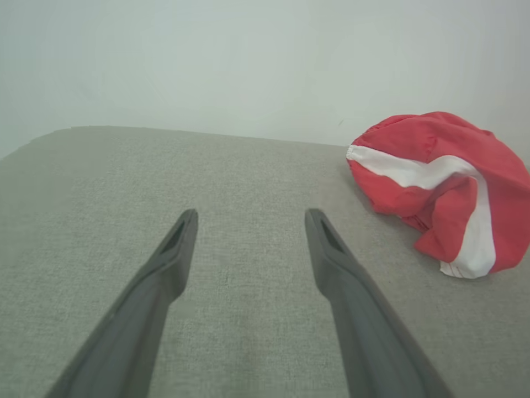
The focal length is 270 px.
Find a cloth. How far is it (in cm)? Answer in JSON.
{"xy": [440, 176], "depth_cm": 24.1}
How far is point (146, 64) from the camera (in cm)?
55.3
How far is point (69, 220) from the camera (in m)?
0.247
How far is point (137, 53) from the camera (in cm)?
54.1
